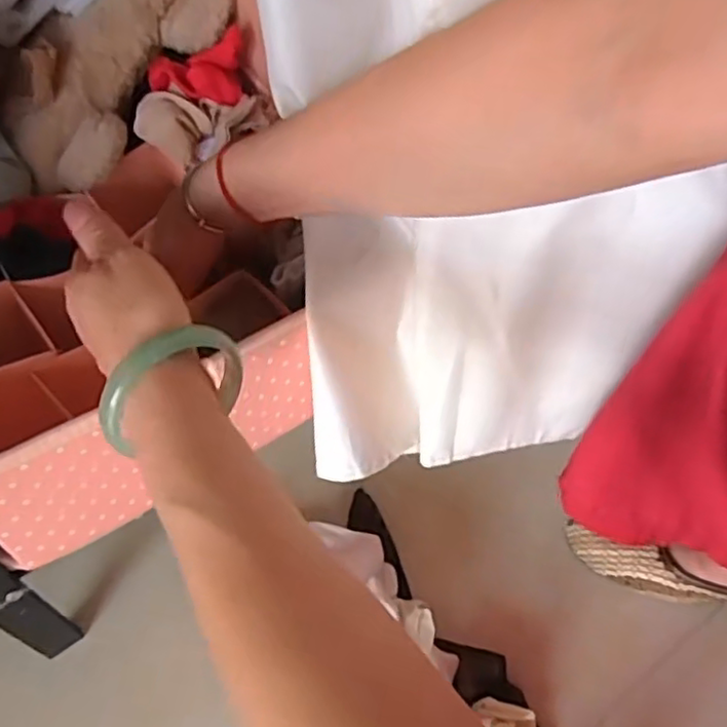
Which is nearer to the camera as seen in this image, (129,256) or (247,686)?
(247,686)

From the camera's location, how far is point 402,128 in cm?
30.0

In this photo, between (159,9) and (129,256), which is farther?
(159,9)

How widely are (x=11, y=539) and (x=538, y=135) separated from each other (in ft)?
1.13

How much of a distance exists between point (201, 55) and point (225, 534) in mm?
413

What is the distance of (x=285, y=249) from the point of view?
0.45 meters

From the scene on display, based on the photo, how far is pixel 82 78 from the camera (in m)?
0.49

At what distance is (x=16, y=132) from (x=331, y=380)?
0.30 m

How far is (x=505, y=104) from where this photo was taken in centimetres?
27.3

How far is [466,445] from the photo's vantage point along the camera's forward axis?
46.7 cm

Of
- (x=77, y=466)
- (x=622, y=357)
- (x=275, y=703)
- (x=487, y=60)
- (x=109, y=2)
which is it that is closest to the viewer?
(x=275, y=703)

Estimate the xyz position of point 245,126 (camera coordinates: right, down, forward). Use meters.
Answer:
(-0.084, -0.165, 0.489)

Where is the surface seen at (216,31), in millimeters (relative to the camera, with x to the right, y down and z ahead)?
(-108, -241, 511)

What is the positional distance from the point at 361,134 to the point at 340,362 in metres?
0.14

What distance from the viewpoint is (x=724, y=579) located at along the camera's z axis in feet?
1.69

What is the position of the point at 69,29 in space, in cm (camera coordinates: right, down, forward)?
(-21.0, -23.7, 49.4)

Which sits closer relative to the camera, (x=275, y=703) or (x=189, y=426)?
(x=275, y=703)

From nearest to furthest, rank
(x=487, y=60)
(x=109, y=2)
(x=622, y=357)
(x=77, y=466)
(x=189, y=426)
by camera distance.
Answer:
1. (x=189, y=426)
2. (x=487, y=60)
3. (x=77, y=466)
4. (x=622, y=357)
5. (x=109, y=2)

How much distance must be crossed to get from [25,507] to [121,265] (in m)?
0.16

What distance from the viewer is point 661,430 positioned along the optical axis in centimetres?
37.7

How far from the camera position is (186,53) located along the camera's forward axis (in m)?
0.52

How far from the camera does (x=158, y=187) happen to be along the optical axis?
54.3 cm
